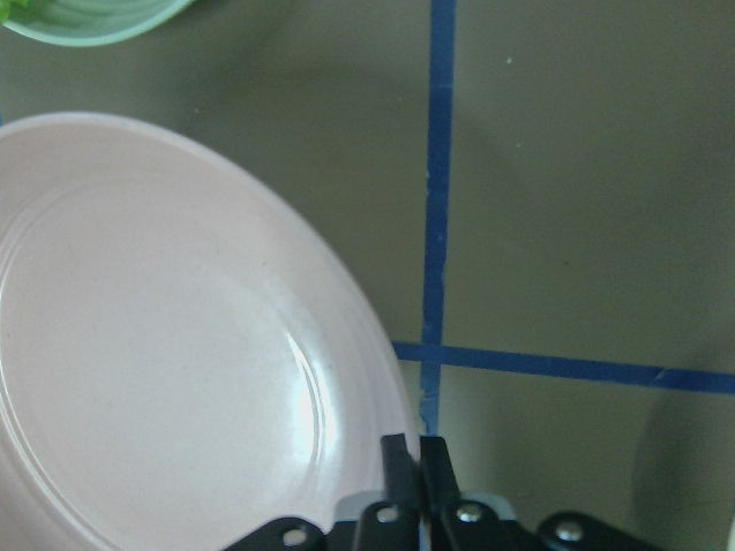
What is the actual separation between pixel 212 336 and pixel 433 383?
13.0 cm

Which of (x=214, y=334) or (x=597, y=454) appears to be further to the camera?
(x=597, y=454)

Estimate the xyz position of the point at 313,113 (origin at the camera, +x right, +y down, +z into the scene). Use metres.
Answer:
(-0.024, -0.073, 0.240)

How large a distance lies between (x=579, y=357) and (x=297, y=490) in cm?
13.9

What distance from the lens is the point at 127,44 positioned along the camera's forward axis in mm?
254

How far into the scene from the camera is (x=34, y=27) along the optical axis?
0.237m

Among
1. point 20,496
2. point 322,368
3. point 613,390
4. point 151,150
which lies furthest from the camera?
point 613,390

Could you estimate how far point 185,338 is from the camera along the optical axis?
0.172 meters

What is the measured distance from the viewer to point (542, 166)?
0.220 metres

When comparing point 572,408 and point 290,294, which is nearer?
point 290,294

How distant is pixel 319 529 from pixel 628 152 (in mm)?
182

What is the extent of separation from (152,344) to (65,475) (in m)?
0.071

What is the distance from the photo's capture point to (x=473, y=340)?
252 mm

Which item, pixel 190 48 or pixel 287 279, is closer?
pixel 287 279

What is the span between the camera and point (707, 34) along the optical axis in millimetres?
191

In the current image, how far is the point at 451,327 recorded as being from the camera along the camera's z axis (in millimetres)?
253

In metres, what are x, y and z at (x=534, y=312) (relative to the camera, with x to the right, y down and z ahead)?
(0.075, 0.017, 0.240)

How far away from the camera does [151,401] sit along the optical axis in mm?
181

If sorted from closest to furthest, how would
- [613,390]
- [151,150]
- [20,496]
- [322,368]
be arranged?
[151,150] → [322,368] → [20,496] → [613,390]

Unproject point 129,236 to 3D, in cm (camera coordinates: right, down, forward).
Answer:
(-7.2, -1.2, 16.3)

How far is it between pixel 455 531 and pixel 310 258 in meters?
0.078

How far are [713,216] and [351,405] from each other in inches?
6.35

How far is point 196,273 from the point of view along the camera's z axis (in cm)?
16.4
